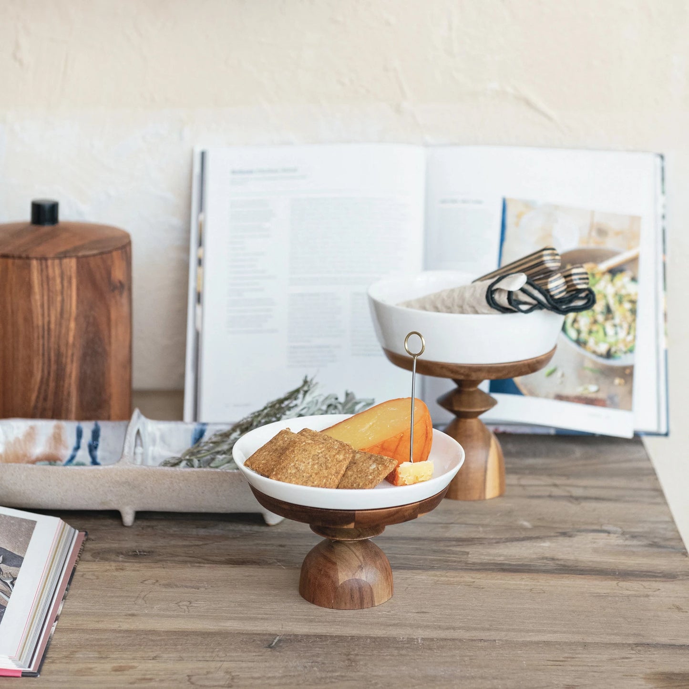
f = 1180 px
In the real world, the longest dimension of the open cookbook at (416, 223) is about 0.440 meters.
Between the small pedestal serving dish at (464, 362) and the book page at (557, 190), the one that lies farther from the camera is the book page.
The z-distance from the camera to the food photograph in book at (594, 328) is 1.095 meters.
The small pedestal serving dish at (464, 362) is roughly 0.184 meters across.
